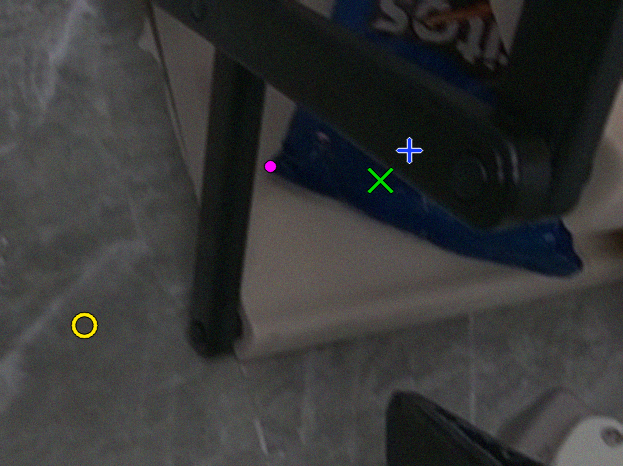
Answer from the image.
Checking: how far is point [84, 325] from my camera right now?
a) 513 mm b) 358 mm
b)
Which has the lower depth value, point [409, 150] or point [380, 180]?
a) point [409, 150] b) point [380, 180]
a)
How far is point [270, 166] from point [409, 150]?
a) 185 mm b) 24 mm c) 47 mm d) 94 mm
a)
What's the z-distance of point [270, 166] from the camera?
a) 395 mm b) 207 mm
a)
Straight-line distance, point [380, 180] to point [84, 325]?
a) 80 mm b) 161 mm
b)
